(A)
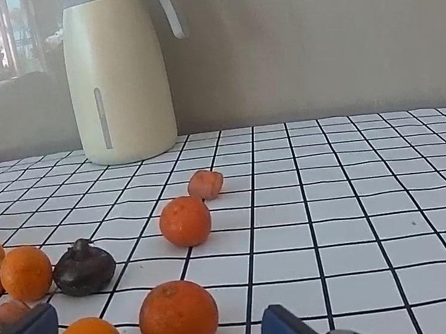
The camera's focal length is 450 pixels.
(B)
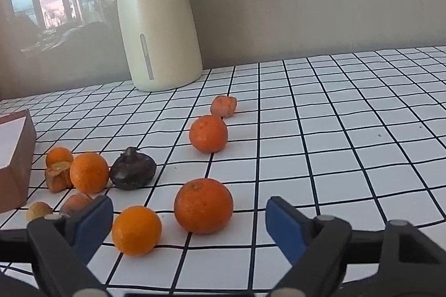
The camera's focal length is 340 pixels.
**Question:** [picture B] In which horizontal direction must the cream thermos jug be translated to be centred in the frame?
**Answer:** right

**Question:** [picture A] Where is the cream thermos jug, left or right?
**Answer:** left

